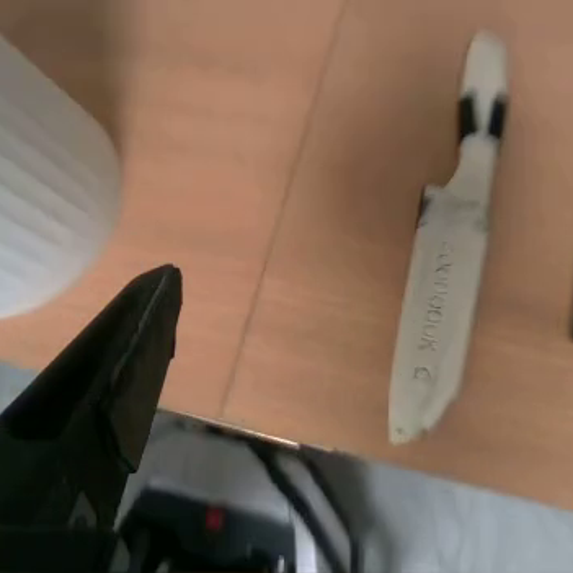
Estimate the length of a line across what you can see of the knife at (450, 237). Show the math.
Actual size: about 25.7 cm
Edge pixels: (416, 437), (486, 33)
Size in pixels = sqrt((486 - 416)^2 + (437 - 33)^2) = 410 px
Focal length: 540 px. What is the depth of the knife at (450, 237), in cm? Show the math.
Depth = focal length * actual size / size in pixels = 540 * 25.7 / 410 = 33.8 cm
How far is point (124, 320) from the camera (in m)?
0.102
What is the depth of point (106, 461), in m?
0.087
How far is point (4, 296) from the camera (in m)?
0.321
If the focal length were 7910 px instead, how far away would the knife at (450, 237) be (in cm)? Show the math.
Depth = focal length * actual size / size in pixels = 7910 * 25.7 / 410 = 495.8 cm
